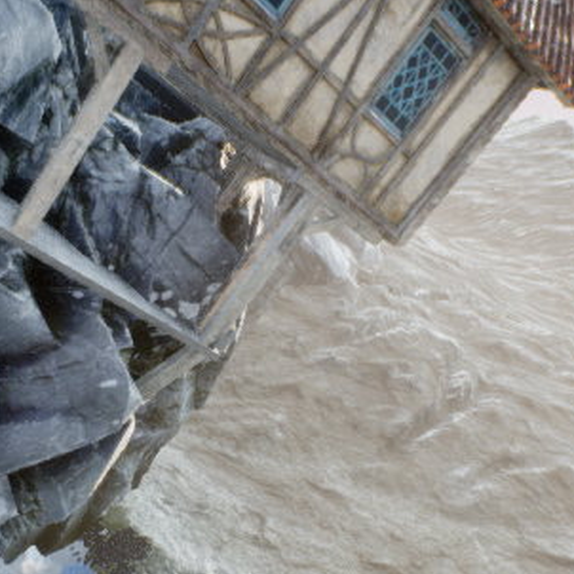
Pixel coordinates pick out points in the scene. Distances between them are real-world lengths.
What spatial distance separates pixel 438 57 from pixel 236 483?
1604 centimetres

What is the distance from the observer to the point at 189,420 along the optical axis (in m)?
24.2

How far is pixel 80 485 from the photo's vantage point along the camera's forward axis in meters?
8.55

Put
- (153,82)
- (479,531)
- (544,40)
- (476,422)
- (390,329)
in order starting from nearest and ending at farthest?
1. (544,40)
2. (153,82)
3. (479,531)
4. (476,422)
5. (390,329)

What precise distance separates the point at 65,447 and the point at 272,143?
203 inches

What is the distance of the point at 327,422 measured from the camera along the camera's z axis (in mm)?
27384

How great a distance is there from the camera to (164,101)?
14.5 metres

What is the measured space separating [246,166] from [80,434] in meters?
6.31

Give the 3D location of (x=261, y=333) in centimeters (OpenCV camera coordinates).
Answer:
(-146, 255, 3140)

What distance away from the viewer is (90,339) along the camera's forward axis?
871 centimetres

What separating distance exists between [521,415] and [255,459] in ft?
58.5

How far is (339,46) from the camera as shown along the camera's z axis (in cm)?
853

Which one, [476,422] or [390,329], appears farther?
[390,329]

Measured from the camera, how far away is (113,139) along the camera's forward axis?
36.9ft

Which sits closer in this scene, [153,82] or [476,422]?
[153,82]

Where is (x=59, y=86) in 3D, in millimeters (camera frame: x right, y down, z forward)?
(-3623, -3109, 9638)

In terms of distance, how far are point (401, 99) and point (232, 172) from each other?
4174mm

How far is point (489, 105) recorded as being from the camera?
31.8ft

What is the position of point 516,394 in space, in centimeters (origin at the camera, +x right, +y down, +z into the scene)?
(1275, 637, 3615)

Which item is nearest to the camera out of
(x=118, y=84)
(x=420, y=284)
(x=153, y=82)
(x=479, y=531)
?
(x=118, y=84)

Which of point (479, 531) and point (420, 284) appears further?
point (420, 284)

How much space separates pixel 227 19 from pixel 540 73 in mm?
4571

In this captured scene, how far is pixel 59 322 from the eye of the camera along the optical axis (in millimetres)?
8761
